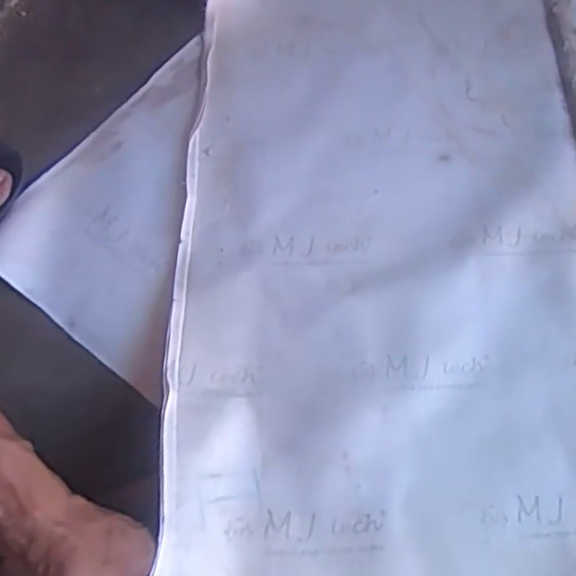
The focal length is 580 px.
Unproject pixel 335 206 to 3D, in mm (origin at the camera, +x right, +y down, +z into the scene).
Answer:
(53, -88, 604)

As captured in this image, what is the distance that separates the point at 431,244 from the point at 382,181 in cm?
8.8

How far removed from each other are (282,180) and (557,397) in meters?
0.354

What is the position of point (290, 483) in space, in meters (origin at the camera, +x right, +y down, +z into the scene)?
(0.008, 0.163, 0.533)

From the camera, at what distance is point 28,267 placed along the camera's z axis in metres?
0.627

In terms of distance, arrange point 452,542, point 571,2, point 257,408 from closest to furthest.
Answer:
point 452,542
point 257,408
point 571,2

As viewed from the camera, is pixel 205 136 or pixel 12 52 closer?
pixel 205 136

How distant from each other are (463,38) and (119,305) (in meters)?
0.484

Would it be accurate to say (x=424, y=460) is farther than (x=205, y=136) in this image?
No

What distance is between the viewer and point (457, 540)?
50.6 centimetres

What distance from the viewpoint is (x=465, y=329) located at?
21.63 inches

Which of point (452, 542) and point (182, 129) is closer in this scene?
point (452, 542)

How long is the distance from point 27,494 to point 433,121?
0.479m

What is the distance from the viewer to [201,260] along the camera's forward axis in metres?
0.606

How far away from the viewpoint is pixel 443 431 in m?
0.532

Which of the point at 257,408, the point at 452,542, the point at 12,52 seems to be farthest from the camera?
the point at 12,52

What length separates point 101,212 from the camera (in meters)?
0.636

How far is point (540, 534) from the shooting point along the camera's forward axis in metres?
0.499

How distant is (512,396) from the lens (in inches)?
20.97

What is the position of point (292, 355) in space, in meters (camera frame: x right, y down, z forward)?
(0.009, 0.061, 0.571)

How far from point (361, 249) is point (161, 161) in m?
0.237

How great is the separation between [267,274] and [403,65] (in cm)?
29.0

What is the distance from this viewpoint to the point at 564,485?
0.507 metres
